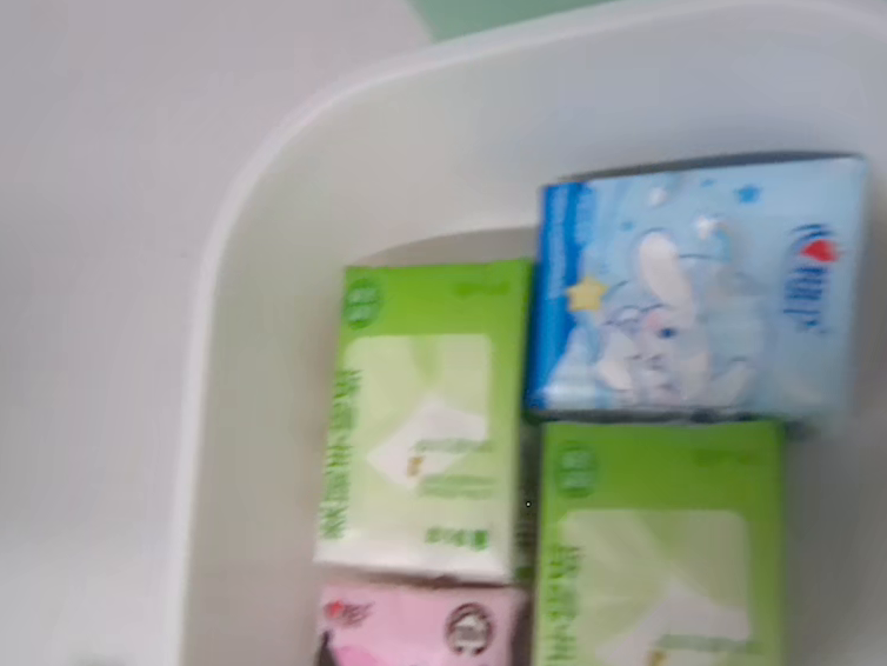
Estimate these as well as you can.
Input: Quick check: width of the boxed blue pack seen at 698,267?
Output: 68 mm
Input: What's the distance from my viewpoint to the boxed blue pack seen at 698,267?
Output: 171 mm
